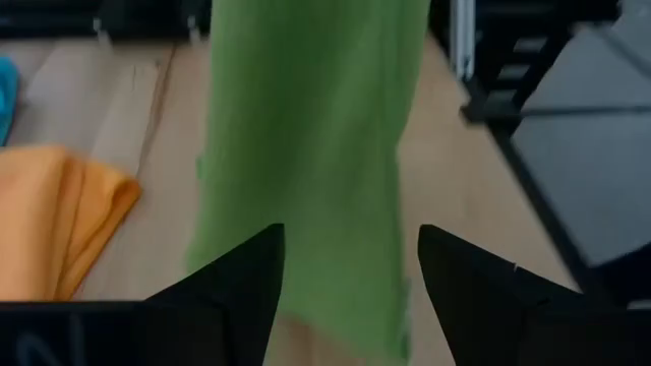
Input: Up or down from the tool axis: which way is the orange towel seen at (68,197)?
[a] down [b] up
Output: [a]
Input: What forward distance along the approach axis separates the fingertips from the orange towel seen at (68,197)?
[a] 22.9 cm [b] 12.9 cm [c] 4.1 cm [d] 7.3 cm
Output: [b]
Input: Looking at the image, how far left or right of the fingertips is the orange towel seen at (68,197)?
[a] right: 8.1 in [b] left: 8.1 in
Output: [b]
